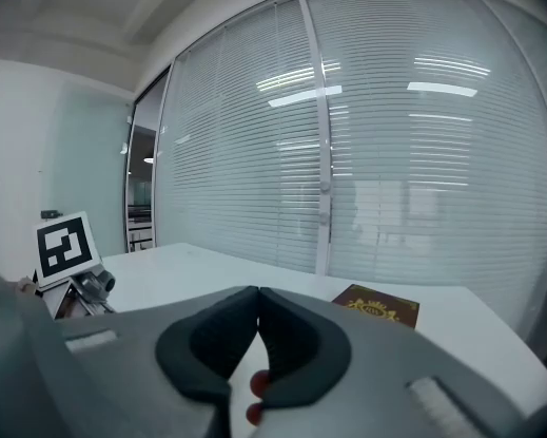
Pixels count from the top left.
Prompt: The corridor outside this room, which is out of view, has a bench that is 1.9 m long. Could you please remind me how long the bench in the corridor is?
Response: It is 1.9 m long.

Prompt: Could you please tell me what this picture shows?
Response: It shows a robot gripper's view of a white table in a room with large glass panels and blinds, with a few objects on the table.

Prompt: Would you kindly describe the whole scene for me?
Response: A dark two-fingered gripper is in the foreground, in front of a white table. A dark brown item with a gold design sits on the right, and a black-and-white square marker stands on the left beside some grey equipment. Behind the table are tall glass panels with horizontal blinds, reflecting bright ceiling lights.

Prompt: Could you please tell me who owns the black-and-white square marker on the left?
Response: I'm sorry, the photo doesn't show who owns it.

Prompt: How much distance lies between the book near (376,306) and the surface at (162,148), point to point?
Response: Somewhere around 51.1 inches.

